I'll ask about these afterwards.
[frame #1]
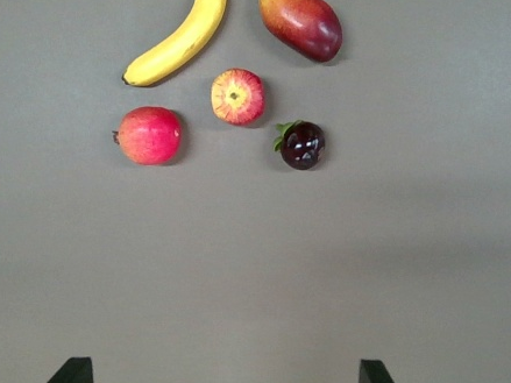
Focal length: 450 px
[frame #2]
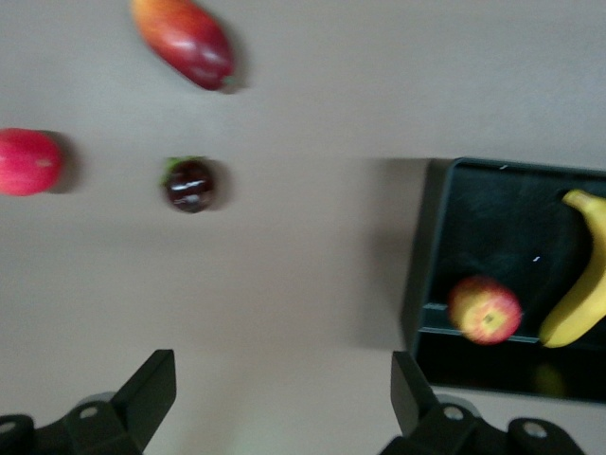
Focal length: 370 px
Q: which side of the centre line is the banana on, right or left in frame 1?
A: Left.
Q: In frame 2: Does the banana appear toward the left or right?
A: Right.
